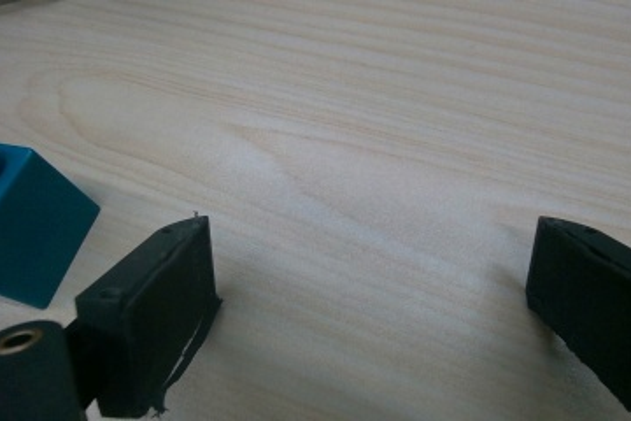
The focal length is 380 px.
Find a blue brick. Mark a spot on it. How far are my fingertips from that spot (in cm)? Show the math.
Where the fingertips would meet: at (366, 232), depth ≈ 11.2 cm
Blue brick: at (18, 225), depth ≈ 8.8 cm
Forward = object depth − fingertip depth = 8.8 − 11.2 = -2.4 cm
Right of the fingertips ≈ -8.3 cm
Down from the fingertips ≈ -0.3 cm
Distance = √(forward² + right² + down²) = √((-2.4)² + (-8.3)² + (-0.3)²) = 8.6 cm
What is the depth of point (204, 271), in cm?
8.2
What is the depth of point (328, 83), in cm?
13.9
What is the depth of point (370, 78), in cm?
14.0
